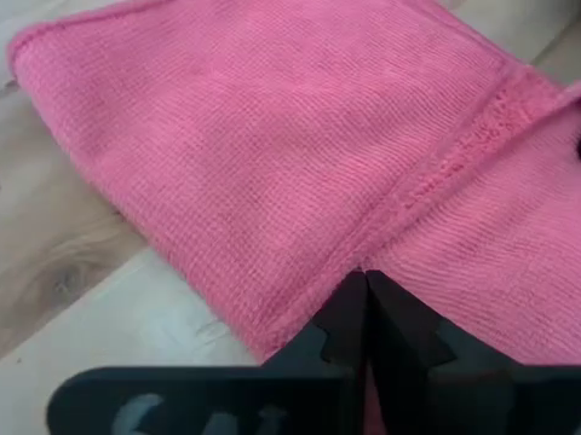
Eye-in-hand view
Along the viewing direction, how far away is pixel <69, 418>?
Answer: ~3.8 cm
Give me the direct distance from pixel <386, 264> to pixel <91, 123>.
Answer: ~9.8 cm
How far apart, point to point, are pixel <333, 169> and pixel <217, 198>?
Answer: ~3.6 cm
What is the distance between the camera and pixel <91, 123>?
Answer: ~12.4 cm
